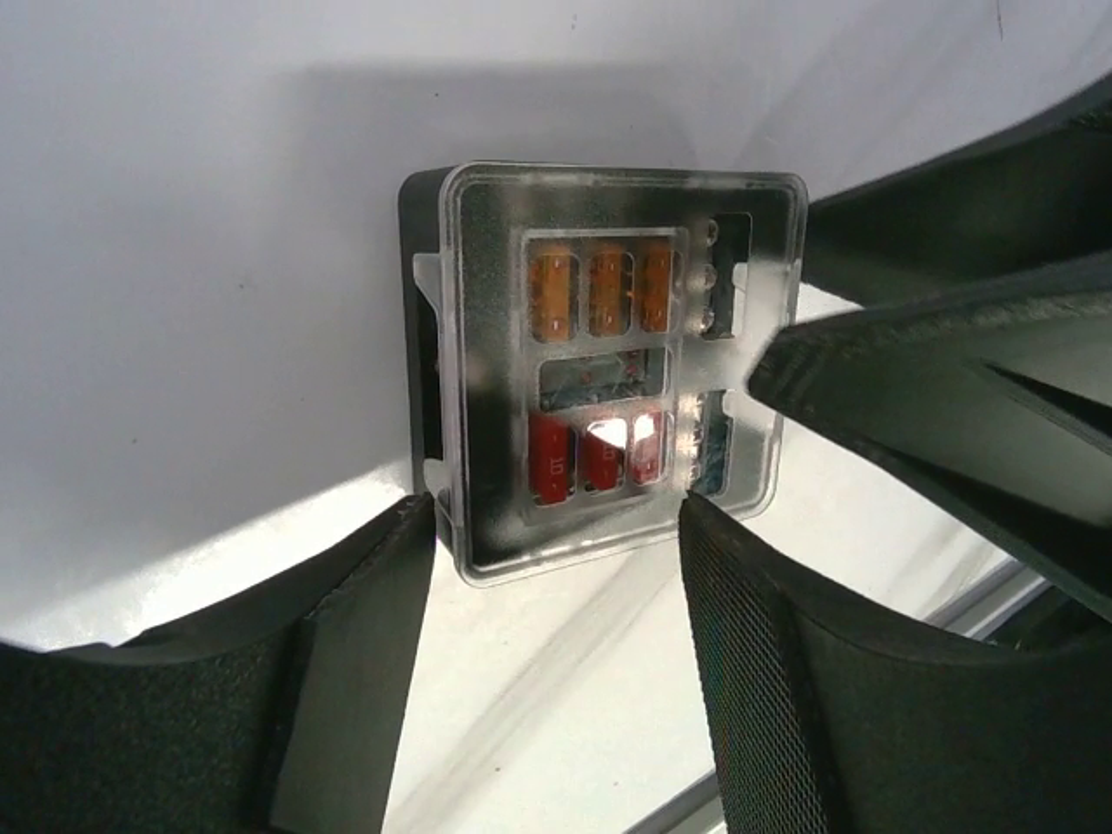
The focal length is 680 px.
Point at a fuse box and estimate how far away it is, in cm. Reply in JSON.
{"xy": [593, 308], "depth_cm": 13.2}
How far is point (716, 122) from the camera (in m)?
0.176
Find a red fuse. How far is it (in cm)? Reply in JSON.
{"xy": [549, 438], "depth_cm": 13.5}
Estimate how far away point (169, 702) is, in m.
0.050
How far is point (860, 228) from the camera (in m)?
0.165
